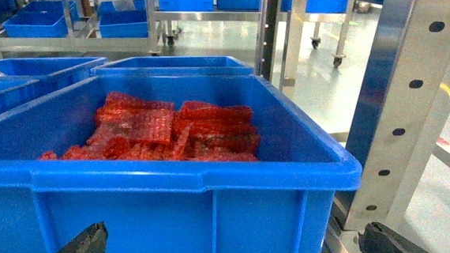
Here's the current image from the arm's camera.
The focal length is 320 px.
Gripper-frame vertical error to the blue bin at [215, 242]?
Go 11.4 centimeters down.

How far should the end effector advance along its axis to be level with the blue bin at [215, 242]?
Roughly 11.0 centimeters ahead of the tips.

